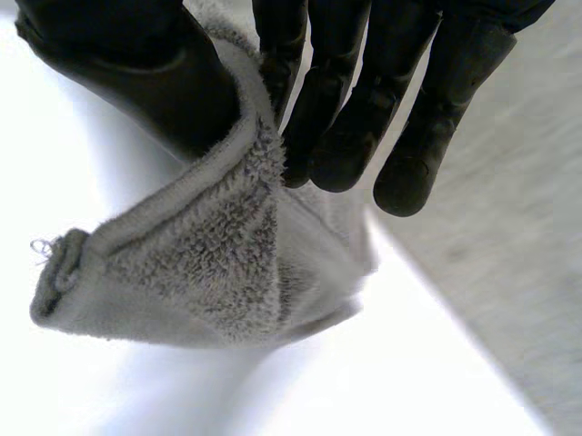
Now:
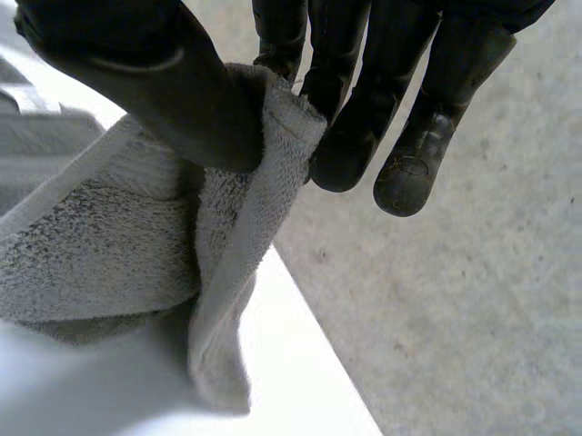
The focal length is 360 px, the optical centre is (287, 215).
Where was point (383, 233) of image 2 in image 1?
[539, 215]
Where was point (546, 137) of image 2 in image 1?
out of view
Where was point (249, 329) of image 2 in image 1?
[391, 349]
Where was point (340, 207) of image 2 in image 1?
[473, 192]
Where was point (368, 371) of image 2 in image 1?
[550, 389]
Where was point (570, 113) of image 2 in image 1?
out of view
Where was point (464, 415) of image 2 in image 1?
out of view
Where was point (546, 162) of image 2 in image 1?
out of view
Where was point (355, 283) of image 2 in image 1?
[509, 281]
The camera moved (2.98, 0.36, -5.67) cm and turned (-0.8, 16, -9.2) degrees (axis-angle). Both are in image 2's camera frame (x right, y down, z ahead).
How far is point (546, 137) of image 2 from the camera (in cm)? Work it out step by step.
In image 1: out of view, so can't triangulate
Depth ≈ 52.6 cm
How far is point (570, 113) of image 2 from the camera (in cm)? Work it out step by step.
In image 1: out of view, so can't triangulate
Depth ≈ 51.5 cm
